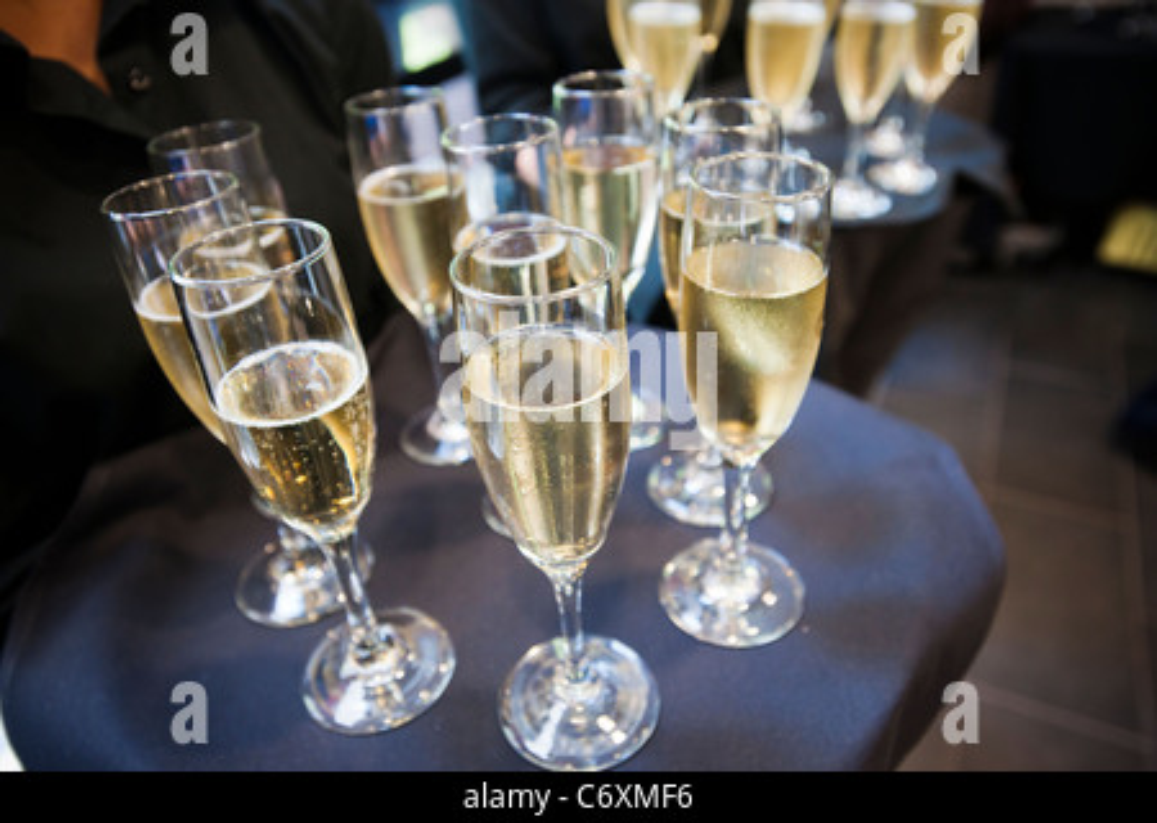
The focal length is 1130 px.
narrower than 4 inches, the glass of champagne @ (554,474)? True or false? true
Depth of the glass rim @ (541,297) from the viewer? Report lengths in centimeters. ~35.1 centimeters
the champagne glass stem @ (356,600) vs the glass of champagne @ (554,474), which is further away the champagne glass stem
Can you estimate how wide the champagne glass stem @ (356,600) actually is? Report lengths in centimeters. ~1.1 centimeters
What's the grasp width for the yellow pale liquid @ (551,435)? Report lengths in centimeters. ~5.3 centimeters
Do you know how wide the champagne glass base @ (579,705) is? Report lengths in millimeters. ~62 millimeters
